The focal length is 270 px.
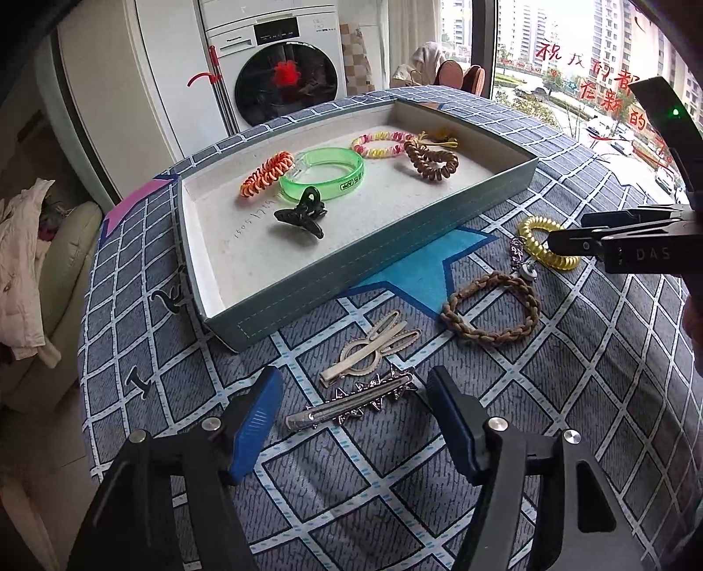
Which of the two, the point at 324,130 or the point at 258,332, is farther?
the point at 324,130

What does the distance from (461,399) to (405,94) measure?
0.556 meters

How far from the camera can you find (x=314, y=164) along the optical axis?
0.793 ft

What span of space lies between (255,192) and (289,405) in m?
0.173

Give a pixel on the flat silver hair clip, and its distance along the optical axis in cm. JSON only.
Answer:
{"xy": [371, 347], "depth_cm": 13.4}

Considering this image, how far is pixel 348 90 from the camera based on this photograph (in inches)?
43.89

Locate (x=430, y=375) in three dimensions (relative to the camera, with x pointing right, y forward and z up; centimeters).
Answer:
(3.3, 10.9, -3.2)

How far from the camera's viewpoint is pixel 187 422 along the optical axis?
119 millimetres

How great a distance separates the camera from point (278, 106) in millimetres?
978

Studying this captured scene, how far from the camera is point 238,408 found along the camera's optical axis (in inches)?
3.27

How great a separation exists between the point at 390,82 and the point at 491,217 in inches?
42.96

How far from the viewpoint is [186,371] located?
0.450 feet

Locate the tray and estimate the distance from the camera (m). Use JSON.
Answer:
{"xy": [374, 259], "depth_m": 0.150}

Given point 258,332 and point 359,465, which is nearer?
point 359,465

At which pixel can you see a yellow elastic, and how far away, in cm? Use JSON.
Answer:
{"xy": [440, 139], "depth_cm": 26.0}

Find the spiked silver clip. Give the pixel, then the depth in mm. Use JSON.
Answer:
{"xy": [352, 402], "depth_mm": 115}

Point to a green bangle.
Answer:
(325, 174)

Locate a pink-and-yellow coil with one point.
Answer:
(380,143)

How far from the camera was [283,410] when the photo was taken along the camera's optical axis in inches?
4.75

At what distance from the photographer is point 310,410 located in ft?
0.376

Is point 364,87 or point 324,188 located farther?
point 364,87

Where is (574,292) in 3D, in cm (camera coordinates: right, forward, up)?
(15.1, 14.1, 0.5)

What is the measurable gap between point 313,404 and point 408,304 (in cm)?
7.4
